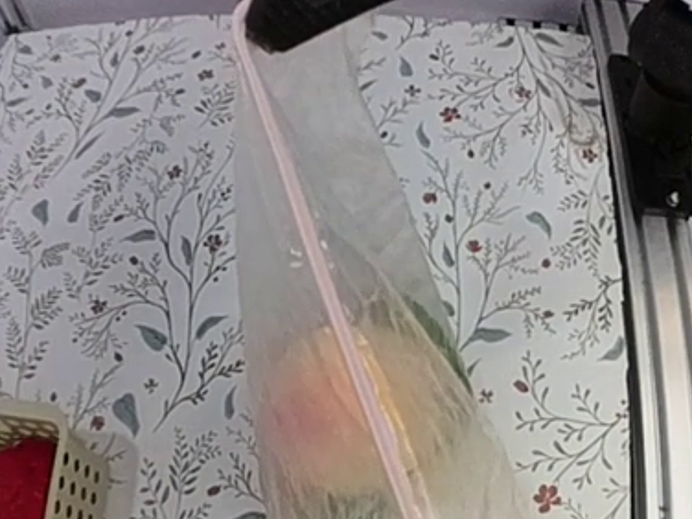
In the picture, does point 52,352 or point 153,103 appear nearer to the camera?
point 52,352

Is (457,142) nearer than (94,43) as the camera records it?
Yes

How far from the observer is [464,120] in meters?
0.544

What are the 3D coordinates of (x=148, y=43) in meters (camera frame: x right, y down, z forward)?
(-0.223, -0.240, 0.652)

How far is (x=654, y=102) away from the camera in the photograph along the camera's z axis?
0.455 meters

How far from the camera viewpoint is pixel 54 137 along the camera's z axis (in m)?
0.589

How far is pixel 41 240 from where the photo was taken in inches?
20.52

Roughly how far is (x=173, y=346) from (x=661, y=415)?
355mm

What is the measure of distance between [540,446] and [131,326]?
0.312 metres

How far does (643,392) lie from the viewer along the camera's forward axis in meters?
0.397

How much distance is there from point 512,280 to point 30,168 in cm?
46.6

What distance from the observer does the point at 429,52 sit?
23.54 inches

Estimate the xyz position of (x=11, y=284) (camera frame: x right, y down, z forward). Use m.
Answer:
(-0.293, 0.016, 0.500)

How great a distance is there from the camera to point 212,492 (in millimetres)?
392

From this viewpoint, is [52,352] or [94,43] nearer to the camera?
[52,352]

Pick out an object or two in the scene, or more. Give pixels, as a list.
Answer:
- zipper (332, 311)

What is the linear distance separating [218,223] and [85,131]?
0.663 feet

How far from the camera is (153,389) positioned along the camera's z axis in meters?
0.435
